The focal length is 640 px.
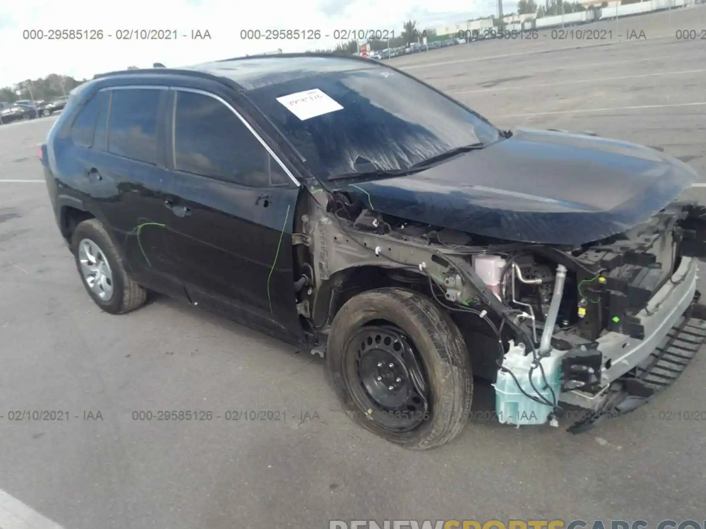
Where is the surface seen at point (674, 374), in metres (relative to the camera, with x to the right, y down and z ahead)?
(1.62, 0.56, 3.27)

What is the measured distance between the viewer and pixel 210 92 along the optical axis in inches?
156

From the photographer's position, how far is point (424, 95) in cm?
467

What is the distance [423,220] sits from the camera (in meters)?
3.06

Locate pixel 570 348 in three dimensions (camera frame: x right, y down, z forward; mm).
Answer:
(962, 372, 2866)

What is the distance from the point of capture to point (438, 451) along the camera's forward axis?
11.0 ft

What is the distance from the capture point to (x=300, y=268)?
3614 millimetres

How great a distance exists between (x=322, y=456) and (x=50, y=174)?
3.74 m

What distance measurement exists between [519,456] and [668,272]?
50.7 inches

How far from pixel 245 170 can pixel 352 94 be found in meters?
0.95

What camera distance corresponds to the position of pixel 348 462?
132 inches

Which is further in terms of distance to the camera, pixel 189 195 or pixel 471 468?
pixel 189 195

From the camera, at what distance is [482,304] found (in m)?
2.96

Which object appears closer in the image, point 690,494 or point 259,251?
point 690,494

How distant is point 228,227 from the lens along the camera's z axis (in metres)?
3.82

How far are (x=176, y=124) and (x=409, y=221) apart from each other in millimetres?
1877

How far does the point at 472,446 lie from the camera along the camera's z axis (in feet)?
11.1

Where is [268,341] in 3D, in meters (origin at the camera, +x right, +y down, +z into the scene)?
(-0.62, 0.57, 4.72)

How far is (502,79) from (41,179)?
1399cm

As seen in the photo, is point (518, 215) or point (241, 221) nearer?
point (518, 215)

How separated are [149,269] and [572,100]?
11.5 m
